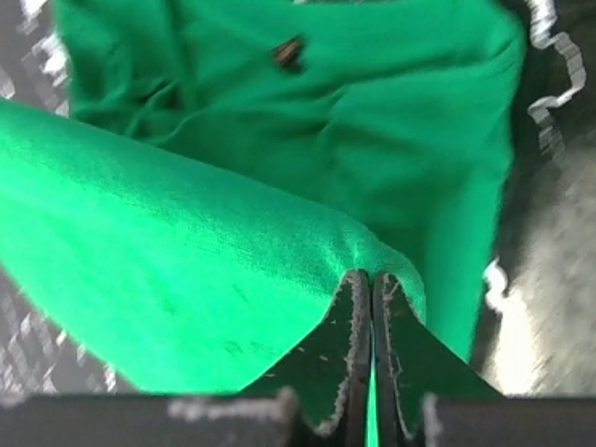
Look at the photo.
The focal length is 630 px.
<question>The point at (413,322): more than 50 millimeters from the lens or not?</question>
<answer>Yes.</answer>
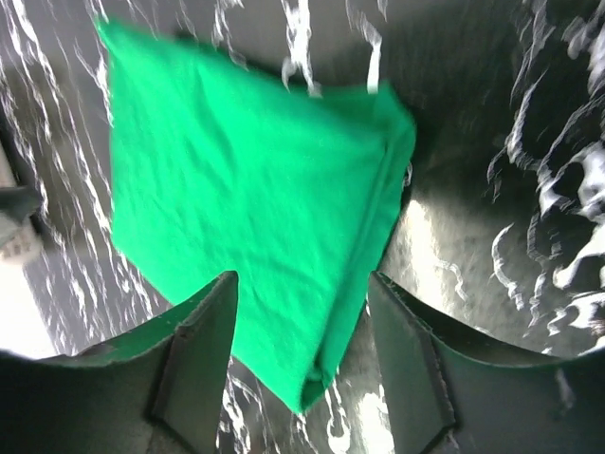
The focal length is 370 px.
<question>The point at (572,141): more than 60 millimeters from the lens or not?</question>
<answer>Yes.</answer>
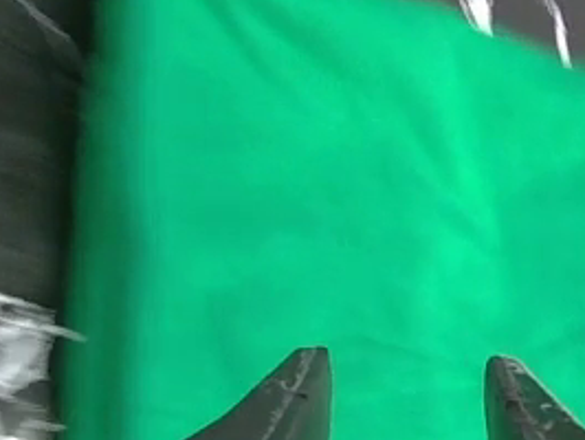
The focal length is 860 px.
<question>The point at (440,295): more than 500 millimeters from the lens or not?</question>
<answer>No.</answer>
